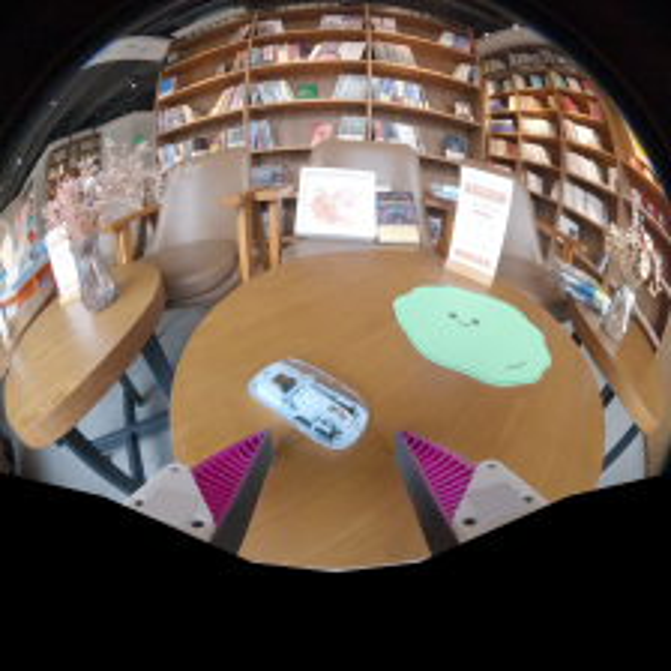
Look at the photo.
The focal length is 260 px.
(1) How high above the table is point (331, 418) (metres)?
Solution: 0.016 m
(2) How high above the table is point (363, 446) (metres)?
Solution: 0.000 m
